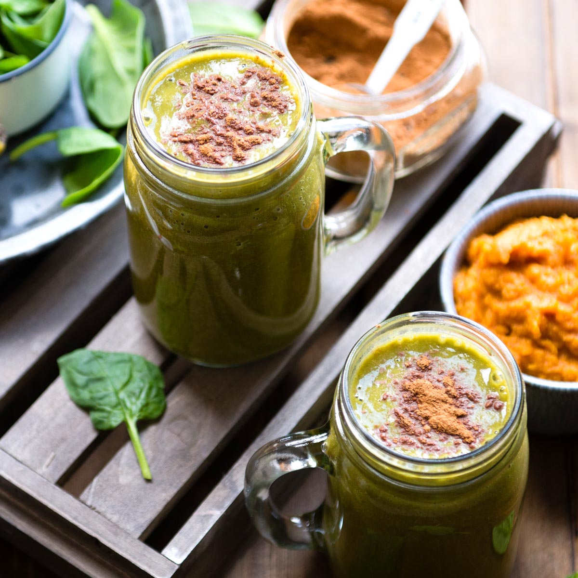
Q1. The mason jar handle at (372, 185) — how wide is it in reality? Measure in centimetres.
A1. 3.0 centimetres

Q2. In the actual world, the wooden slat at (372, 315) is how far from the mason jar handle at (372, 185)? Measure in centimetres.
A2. 6.0 centimetres

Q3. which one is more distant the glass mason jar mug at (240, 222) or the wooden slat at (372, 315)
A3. The wooden slat

